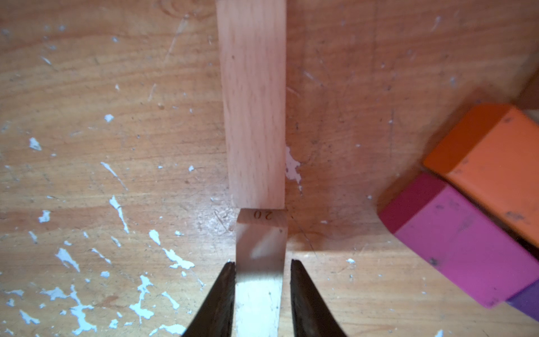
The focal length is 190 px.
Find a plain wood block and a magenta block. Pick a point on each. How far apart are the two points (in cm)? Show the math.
Plain wood block: pixel (261, 225), depth ≈ 7.9 cm
Magenta block: pixel (448, 232), depth ≈ 8.1 cm
Offset across the image ≈ 8.1 cm
Depth offset = 8.1 - 7.9 = 0.2 cm
Straight-line distance = √(offset across the image² + depth offset²) = √(8.1² + 0.2²) = 8.1 cm
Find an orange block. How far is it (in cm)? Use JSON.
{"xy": [485, 157], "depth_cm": 7.1}
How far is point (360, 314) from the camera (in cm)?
11.5
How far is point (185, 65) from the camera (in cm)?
8.6
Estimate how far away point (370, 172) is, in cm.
9.1
